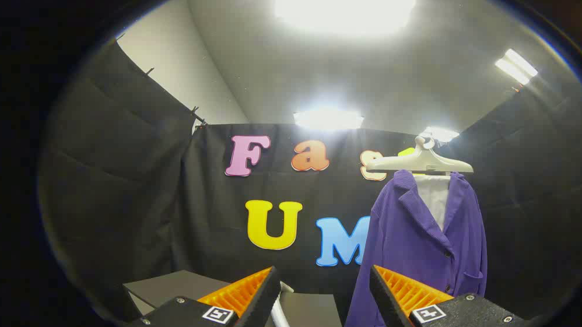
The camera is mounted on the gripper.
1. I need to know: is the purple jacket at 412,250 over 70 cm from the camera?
No
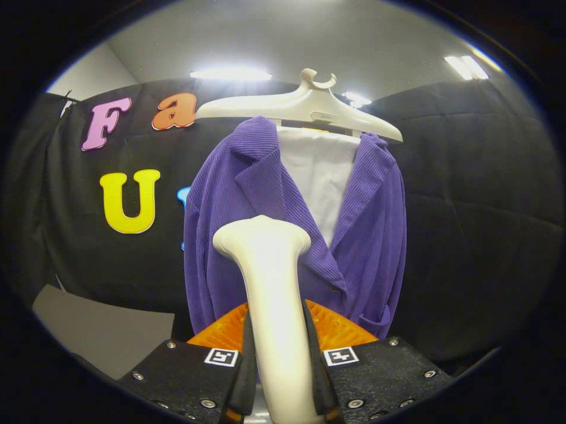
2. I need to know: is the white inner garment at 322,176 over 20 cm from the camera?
Yes
